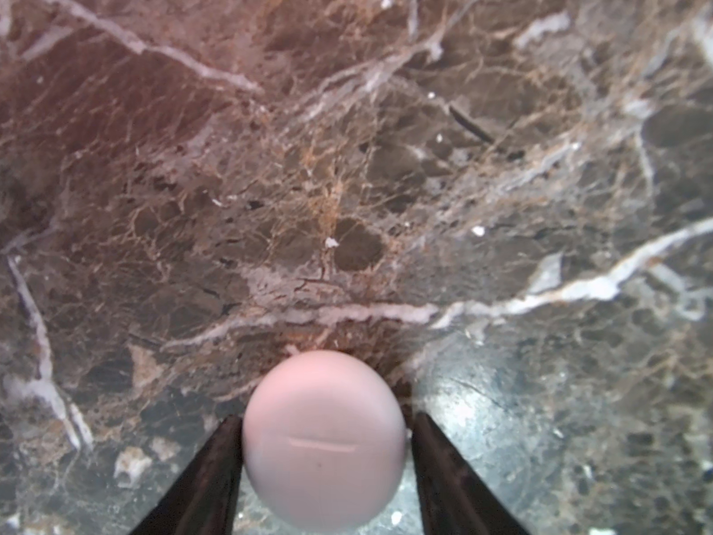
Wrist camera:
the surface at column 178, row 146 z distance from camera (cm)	9.3
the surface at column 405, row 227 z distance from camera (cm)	9.8
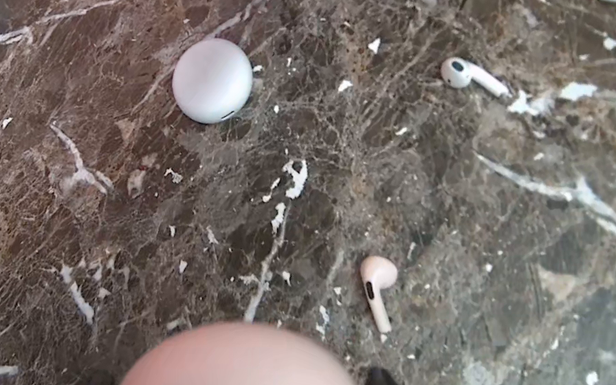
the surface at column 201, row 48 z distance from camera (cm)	26.8
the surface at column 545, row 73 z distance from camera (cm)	25.0
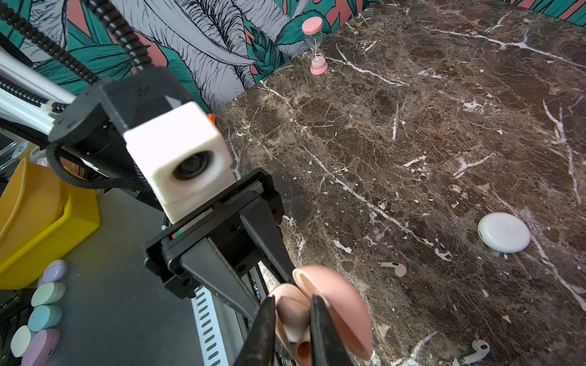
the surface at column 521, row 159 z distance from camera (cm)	30.8
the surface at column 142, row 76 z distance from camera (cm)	8.7
